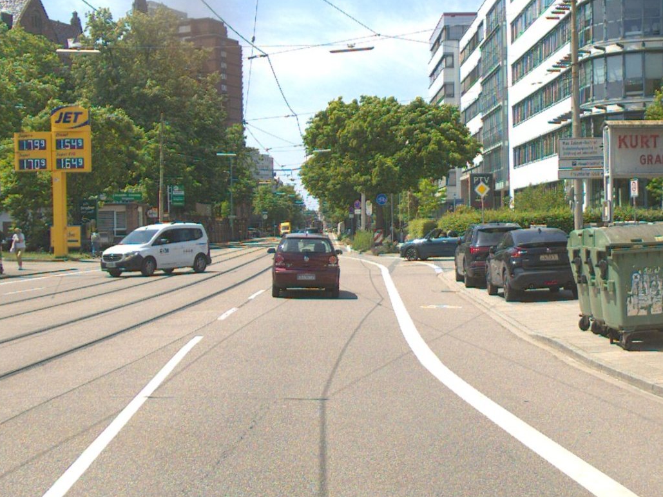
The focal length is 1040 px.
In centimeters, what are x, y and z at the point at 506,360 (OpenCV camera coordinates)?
(211, 129, 1247)

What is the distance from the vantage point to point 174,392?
34.0ft

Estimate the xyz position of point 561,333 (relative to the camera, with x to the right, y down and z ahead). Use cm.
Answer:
(337, 118, 1513)

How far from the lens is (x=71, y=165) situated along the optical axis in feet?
189

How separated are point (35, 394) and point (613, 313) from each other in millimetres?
6993

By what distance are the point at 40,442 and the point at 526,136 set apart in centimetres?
6966

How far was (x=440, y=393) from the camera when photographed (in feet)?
33.1

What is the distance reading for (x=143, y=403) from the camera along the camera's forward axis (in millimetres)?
9622

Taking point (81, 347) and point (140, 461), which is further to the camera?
point (81, 347)

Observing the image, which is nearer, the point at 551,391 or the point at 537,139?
the point at 551,391

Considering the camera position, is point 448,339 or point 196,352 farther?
point 448,339

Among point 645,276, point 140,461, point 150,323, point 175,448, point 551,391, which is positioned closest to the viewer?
point 140,461

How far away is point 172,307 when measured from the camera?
22.0 m

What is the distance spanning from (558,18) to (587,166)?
26.7m

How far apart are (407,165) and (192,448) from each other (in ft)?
174

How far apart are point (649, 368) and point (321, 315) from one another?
9130 mm

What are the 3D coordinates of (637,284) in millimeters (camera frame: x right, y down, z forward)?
(3751, 416, 12602)

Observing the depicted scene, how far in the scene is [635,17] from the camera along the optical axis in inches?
2164

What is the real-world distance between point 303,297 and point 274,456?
1751cm

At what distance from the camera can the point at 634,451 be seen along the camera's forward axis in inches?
290

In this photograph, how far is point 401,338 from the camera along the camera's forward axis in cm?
1538

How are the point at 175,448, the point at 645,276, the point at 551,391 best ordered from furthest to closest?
1. the point at 645,276
2. the point at 551,391
3. the point at 175,448

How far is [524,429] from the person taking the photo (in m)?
8.20
